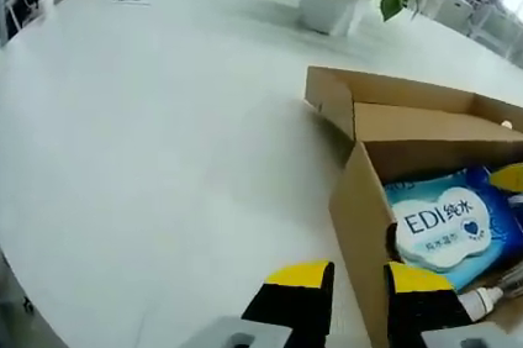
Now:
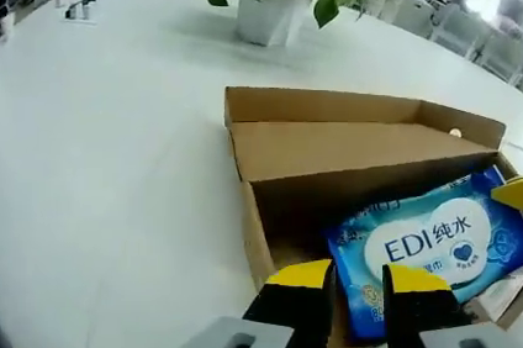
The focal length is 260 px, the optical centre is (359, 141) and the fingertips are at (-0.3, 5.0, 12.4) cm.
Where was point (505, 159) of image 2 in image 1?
out of view
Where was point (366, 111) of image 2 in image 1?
[430, 99]
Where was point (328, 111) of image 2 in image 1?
[401, 96]
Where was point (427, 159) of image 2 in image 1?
[492, 140]
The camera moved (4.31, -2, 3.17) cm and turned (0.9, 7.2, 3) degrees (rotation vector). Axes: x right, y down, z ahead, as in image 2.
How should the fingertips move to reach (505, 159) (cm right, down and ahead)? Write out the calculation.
Same point in image 1: out of view, so can't triangulate
Depth by eye ~ 28.9 cm
Right of the camera ~ 18.2 cm
Down from the camera ~ 2.2 cm
From the fingertips = (right, down, depth) - fingertips = (18.2, 2.2, 28.9) - (-0.3, 5.0, 12.4) = (18.5, -2.8, 16.5) cm
Between the fingers? no
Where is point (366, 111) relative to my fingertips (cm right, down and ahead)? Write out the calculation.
Same point in image 1: (430, 99)
Lens distortion: small
With the camera's turn undone = (430, 99) rotated by (-0.9, -7.2, -3) degrees = (394, 101)
Shift in x = 394 - 366 = 28 px
Pixels from centre = 394 - 359 = 35 px
Depth = (focal length * move right - pixels from centre * move ahead) / shift = (260 * 4.31 - 35 * 3.17) / 28 = (1120.6 - 110.95) / 28 = 1009.65 / 28 = 36.1 cm
Right of the camera = (x - centre x) * depth / focal length = (366 - 359) * 36.1 / 260 = 1.0 cm
Down from the camera = (y - centre y) * depth / focal length = (111 - 141) * 36.1 / 260 = -4.2 cm
From the fingertips = (right, down, depth) - fingertips = (1.0, -4.2, 36.1) - (-0.3, 5.0, 12.4) = (1.3, -9.2, 23.7) cm
Between the fingers? no
